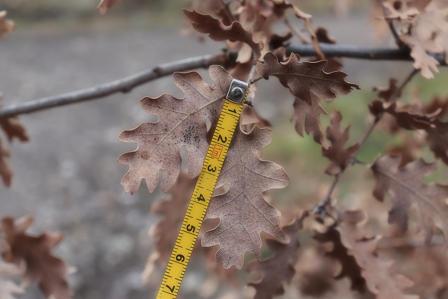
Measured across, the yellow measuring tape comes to 5 mm.
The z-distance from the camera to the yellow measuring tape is 161 mm.
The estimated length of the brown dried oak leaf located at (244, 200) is 42 mm.
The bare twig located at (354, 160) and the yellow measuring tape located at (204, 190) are 78 mm apart.
